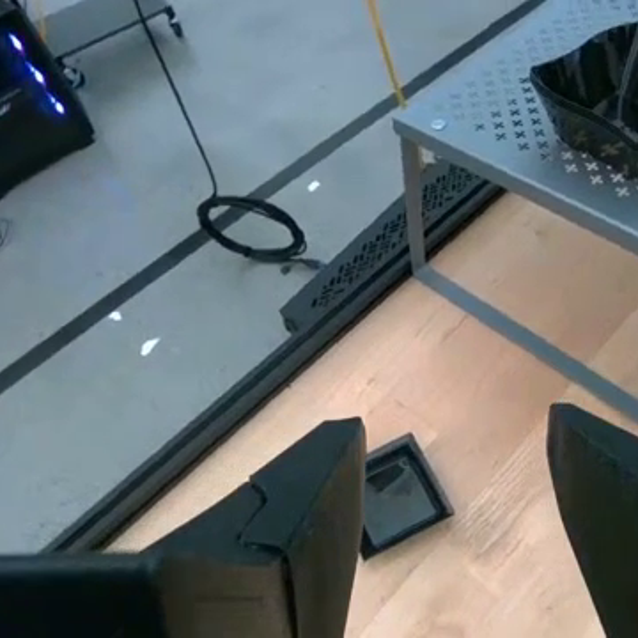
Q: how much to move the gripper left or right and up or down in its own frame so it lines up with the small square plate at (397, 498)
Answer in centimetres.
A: To center the small square plate at (397, 498) on the tool axis, the gripper moves 1.1 centimetres to the left and 17.4 centimetres down.
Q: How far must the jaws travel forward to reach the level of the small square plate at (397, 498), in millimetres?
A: The small square plate at (397, 498) is 211 millimetres ahead.
